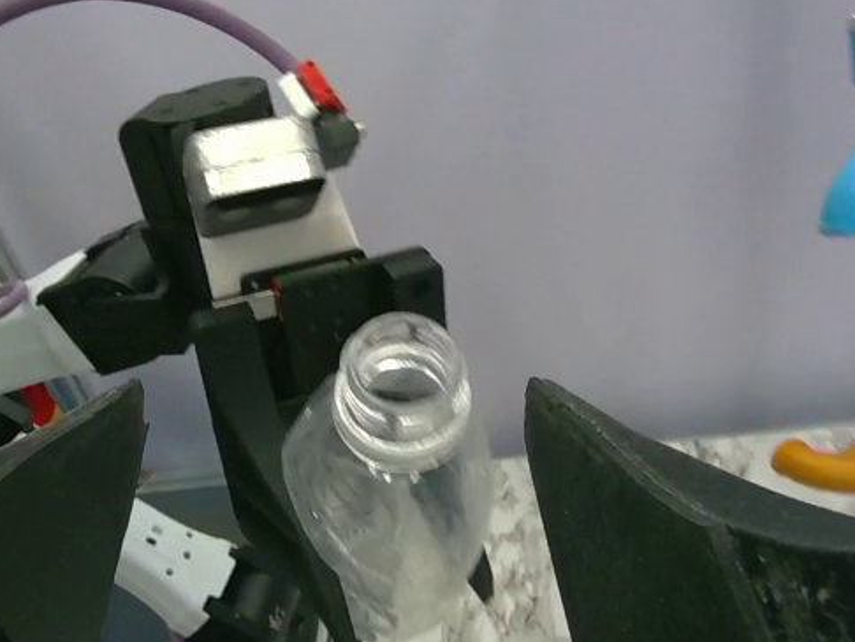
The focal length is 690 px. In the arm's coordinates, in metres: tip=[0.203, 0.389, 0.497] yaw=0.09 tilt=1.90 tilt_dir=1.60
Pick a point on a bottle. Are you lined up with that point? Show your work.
Bottle: pixel (386, 451)
Going straight down, the gripper lands at: (346, 445)
Offset right in the picture ≈ 0.008 m
Offset up in the picture ≈ 0.000 m
Picture right, in the arm's axes = (cos(yaw), sin(yaw)) = (cos(0.09), sin(0.09)) = (0.996, 0.090)
Picture up, in the arm's axes = (-sin(yaw), cos(yaw)) = (-0.090, 0.996)
Move = offset right × picture right + offset up × picture up = 0.008 × (0.996, 0.090) + 0.000 × (-0.090, 0.996) = (0.008, 0.001) m
New position = tip + move = (0.203, 0.389) + (0.008, 0.001) = (0.211, 0.390) m
Distance to move = √(0.008² + 0.001²) = 0.008 m
Lined up (within 0.02 m)? 0.008 < 0.02, so yes
